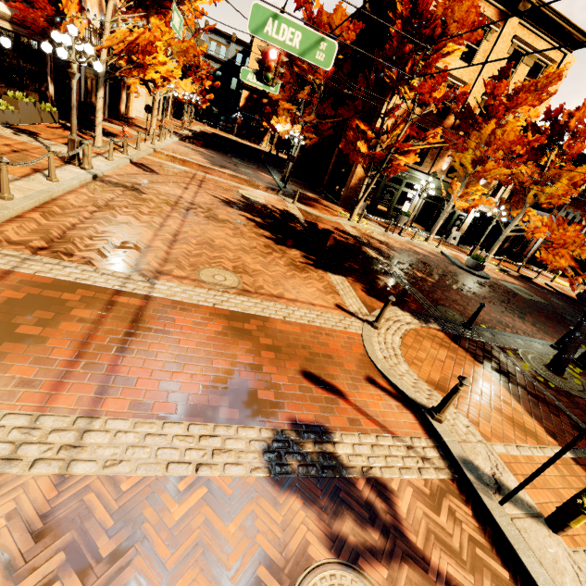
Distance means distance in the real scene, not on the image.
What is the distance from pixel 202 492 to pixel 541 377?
856 centimetres

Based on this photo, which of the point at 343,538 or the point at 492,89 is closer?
the point at 343,538

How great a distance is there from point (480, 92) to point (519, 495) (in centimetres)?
2319

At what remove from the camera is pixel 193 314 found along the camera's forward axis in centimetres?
524

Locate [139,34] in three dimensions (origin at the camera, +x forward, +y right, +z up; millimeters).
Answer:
(10432, -5409, 9080)

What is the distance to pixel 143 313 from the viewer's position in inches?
190

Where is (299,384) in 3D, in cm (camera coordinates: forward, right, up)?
(461, 10, -143)

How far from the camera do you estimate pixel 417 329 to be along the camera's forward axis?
7805 millimetres

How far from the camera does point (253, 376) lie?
4.43 meters

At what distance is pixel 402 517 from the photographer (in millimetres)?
3337

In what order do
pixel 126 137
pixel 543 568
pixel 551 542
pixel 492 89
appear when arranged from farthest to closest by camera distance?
pixel 492 89 > pixel 126 137 > pixel 551 542 > pixel 543 568

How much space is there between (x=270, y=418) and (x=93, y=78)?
24.8 metres

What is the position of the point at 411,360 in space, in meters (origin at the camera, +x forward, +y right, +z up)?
(6.33, 2.53, -1.45)

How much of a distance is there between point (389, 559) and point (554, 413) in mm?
5586

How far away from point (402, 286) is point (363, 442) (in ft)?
24.4

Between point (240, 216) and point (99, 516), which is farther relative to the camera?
point (240, 216)

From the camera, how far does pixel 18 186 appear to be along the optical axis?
702 centimetres

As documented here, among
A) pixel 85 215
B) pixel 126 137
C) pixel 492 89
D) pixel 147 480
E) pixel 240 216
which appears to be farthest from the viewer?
pixel 492 89

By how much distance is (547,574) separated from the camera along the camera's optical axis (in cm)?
317

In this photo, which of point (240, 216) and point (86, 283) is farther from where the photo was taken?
point (240, 216)

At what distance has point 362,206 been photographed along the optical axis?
2054 centimetres

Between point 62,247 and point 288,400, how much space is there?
5.20 meters

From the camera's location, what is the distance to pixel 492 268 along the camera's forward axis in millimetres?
20576
